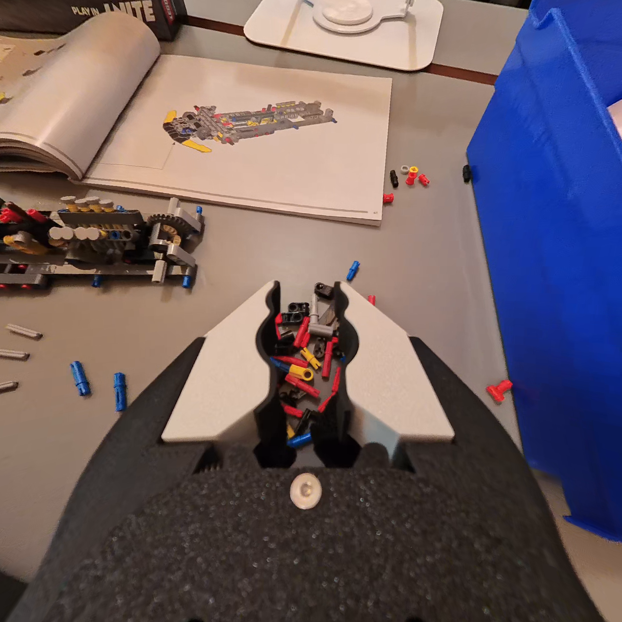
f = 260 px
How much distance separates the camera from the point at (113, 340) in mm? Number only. 180
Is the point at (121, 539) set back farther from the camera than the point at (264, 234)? nope
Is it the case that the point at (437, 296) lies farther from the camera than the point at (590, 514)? yep
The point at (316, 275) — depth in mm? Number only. 200
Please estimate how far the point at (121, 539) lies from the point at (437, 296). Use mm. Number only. 203
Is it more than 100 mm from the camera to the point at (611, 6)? yep
